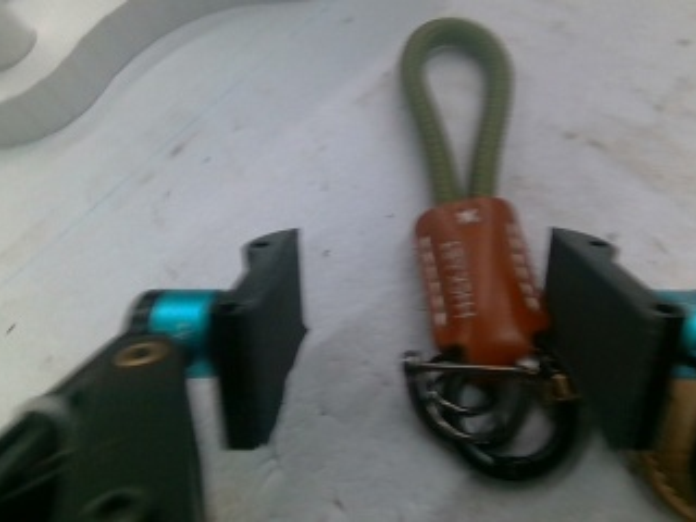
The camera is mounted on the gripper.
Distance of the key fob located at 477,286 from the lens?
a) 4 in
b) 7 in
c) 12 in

a)

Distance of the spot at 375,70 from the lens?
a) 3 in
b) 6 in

b)

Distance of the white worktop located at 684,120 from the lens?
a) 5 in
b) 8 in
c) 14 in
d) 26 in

a)

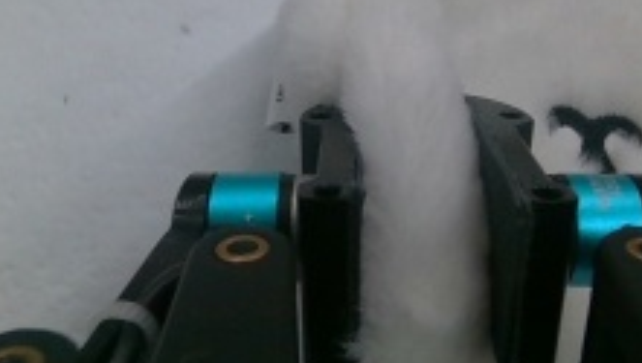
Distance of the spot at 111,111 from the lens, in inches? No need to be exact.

5 in

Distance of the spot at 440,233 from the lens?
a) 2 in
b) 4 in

b)

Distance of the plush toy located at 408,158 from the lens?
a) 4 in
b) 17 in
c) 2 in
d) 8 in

a)

